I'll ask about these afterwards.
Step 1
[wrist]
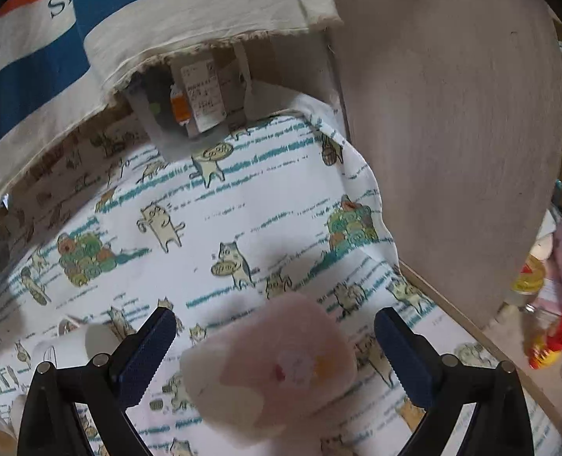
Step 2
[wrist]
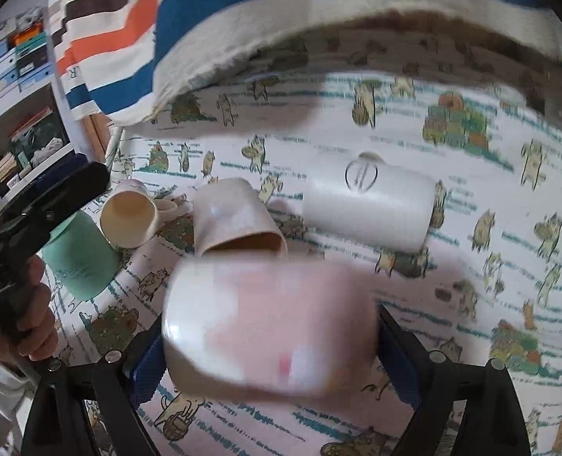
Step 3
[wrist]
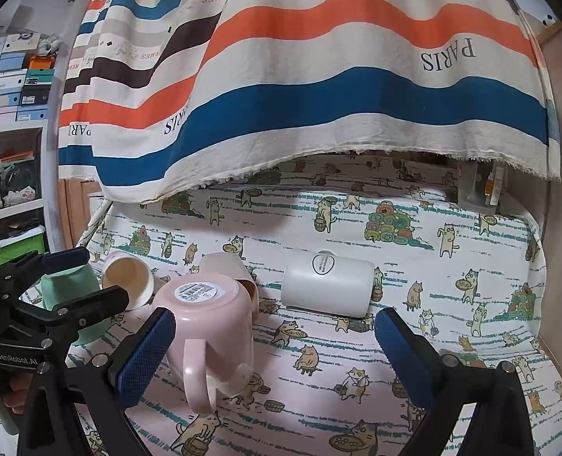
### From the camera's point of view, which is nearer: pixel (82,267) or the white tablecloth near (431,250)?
The nearer to the camera, of pixel (82,267) and the white tablecloth near (431,250), is pixel (82,267).

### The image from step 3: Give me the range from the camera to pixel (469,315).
Along the camera's viewing axis, pixel (469,315) is 26.0cm out.

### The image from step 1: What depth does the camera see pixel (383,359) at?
The camera's distance to pixel (383,359) comes out to 15.9cm.

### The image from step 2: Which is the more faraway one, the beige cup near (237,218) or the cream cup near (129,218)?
Of the beige cup near (237,218) and the cream cup near (129,218), the more distant from the viewpoint is the cream cup.

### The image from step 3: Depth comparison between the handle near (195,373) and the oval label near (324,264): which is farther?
Comparing the oval label near (324,264) and the handle near (195,373), the more distant object is the oval label.

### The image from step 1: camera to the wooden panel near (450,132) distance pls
Judging by eye, the wooden panel near (450,132) is 12.3cm from the camera.

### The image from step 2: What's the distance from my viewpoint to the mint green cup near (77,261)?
The camera sees the mint green cup near (77,261) at a depth of 19.0cm.

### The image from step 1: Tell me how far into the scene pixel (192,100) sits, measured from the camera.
Looking through the camera, pixel (192,100) is about 16.2cm away.

